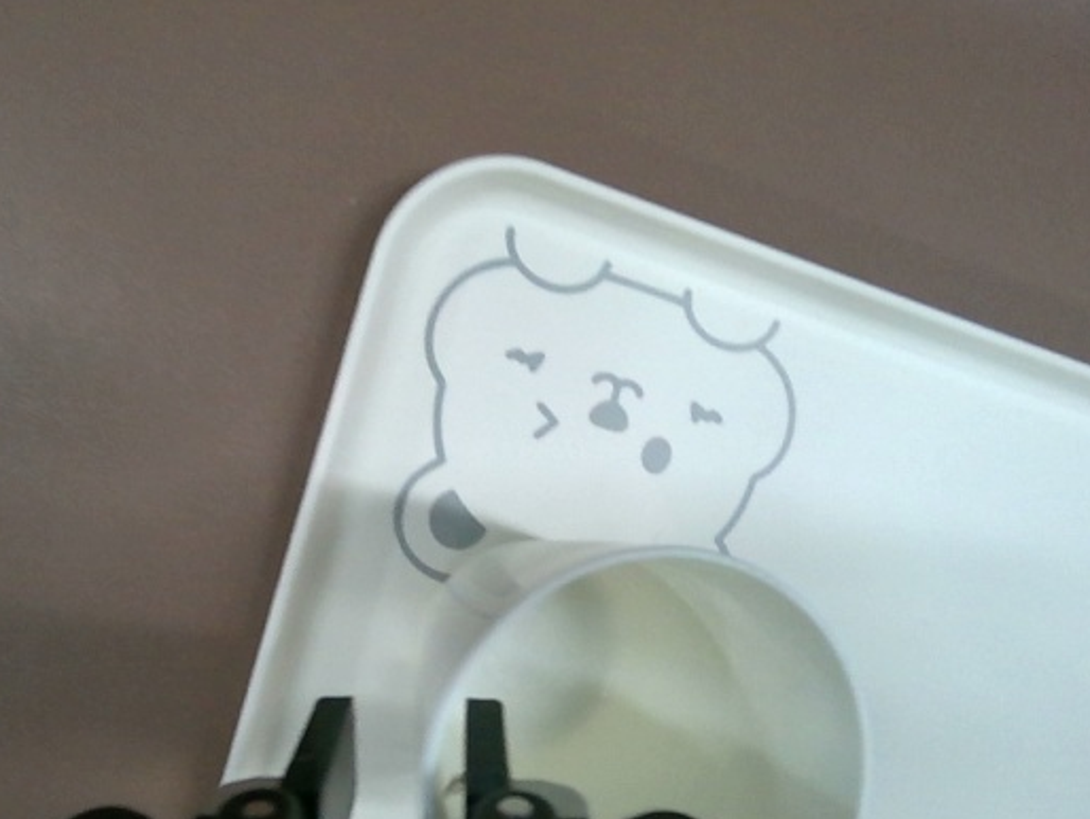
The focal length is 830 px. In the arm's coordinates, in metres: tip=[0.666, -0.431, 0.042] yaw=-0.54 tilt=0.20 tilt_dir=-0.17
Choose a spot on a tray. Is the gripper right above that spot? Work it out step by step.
Tray: pixel (582, 361)
Where the gripper would land: (406, 776)
Offset right in the image ≈ 0.050 m
Offset up in the image ≈ 0.087 m
Image right, in the arm's axes = (cos(yaw), sin(yaw)) = (cos(-0.54), sin(-0.54)) = (0.858, -0.514)
Image up, in the arm's axes = (-sin(yaw), cos(yaw)) = (0.514, 0.858)
Move = offset right × image right + offset up × image up = 0.050 × (0.858, -0.514) + 0.087 × (0.514, 0.858) = (0.088, 0.049) m
New position = tip + move = (0.666, -0.431) + (0.088, 0.049) = (0.754, -0.382) m
Distance to move = √(0.088² + 0.049²) = 0.101 m
Lined up (within 0.02 m)? 0.101 ≥ 0.02, so no
